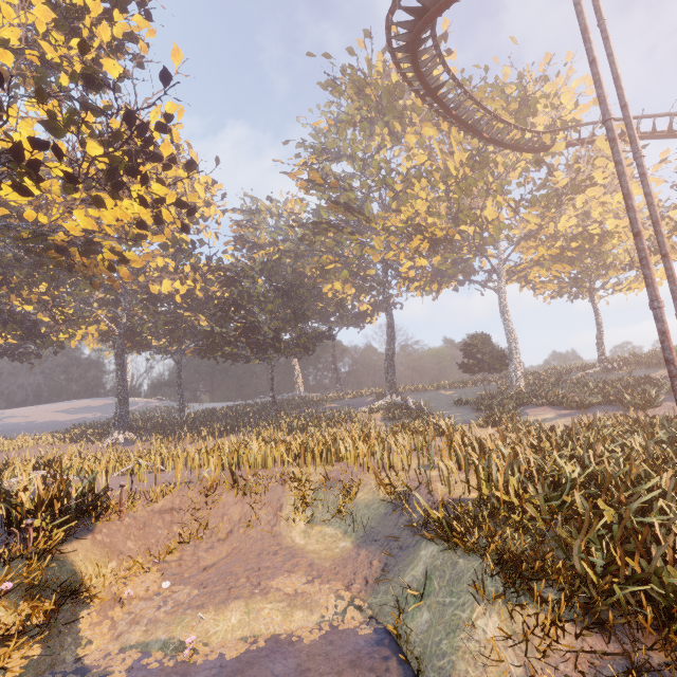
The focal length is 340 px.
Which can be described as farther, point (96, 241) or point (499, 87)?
point (499, 87)

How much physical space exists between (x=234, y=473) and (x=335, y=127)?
3964 centimetres

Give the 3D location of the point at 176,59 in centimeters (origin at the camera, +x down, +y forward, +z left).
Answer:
(-1235, 1500, 720)

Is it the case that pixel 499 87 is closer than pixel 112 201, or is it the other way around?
pixel 112 201

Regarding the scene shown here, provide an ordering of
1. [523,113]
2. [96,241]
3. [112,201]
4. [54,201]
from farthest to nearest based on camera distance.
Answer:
[523,113] > [96,241] > [112,201] > [54,201]

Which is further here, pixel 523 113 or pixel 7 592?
pixel 523 113

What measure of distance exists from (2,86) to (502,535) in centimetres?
1897

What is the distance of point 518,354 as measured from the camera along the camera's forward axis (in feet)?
110

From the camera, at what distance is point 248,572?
8.13 meters

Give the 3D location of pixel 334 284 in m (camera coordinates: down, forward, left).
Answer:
(-7.53, 46.78, 0.51)

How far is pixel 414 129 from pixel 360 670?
39807 mm

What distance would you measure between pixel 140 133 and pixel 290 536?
1935 cm

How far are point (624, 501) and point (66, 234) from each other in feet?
86.7

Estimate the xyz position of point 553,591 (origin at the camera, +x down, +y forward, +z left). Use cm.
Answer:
(389, 520, -331)

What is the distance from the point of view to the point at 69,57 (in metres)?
21.2

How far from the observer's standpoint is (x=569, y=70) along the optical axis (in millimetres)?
31203

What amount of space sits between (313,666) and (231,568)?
147 inches

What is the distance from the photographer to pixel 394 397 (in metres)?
38.1

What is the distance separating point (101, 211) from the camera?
17.9 meters

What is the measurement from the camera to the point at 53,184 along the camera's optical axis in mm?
15977

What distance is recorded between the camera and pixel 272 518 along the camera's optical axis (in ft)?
35.1

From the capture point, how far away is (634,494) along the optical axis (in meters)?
7.30

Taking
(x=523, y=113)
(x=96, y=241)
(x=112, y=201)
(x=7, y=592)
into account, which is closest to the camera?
(x=7, y=592)
